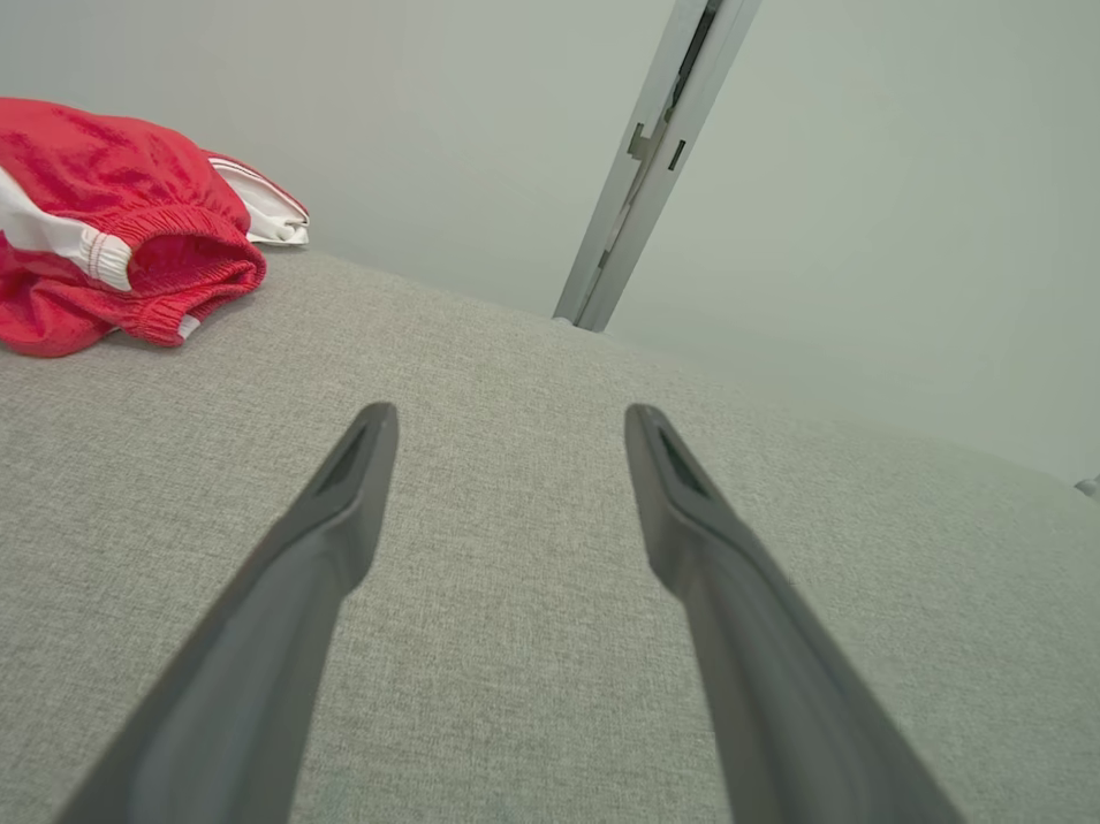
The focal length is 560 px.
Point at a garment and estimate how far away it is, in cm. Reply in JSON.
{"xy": [40, 204], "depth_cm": 24.0}
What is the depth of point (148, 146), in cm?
27.9
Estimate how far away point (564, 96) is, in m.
0.618
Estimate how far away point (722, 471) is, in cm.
33.3
